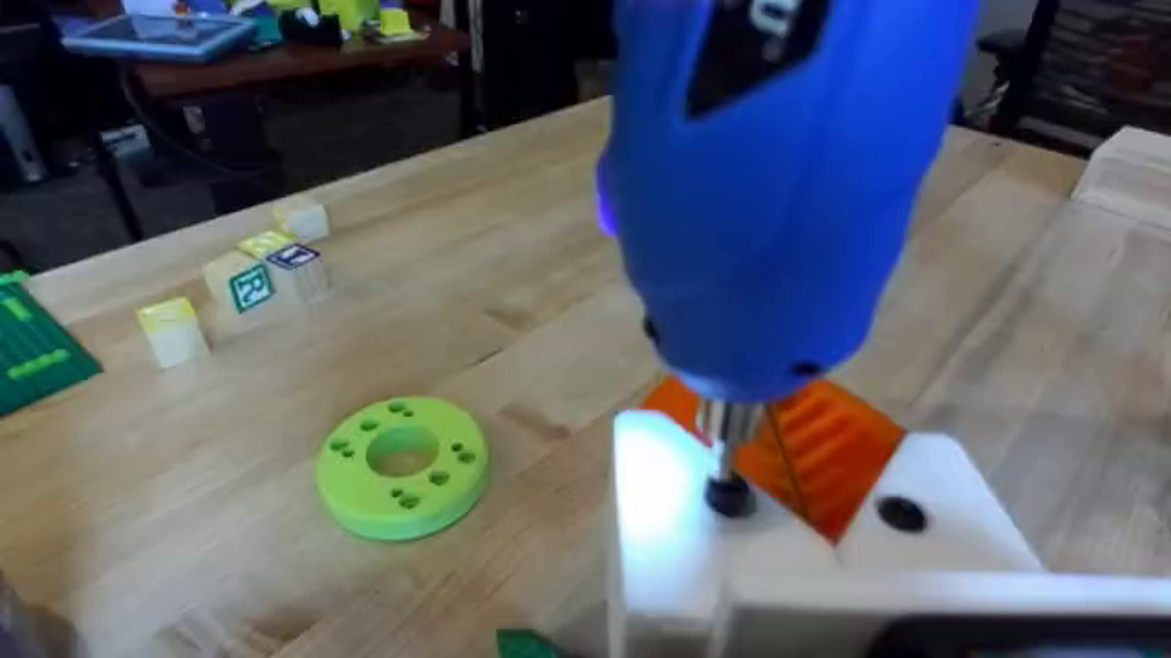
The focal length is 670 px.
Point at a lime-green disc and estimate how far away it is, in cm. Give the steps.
Pixel: (405, 454)
Edge pixels: (317, 468), (485, 468)
Size in pixels = 485 - 317 = 168 px
True size ~ 8.9 cm
Distance from the camera = focal length * true size / size in pixels = 670 * 8.9 / 168 = 35.5 cm
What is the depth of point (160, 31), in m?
1.35
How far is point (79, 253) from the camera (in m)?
2.17
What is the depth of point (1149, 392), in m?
0.46
